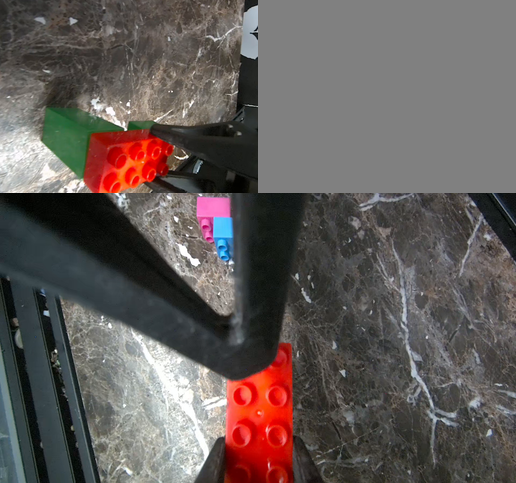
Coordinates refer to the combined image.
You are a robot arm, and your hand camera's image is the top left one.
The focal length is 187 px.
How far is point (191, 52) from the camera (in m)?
0.334
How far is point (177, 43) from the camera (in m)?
0.301
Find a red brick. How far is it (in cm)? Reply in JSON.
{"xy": [127, 164], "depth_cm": 10.6}
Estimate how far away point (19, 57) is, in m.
0.152
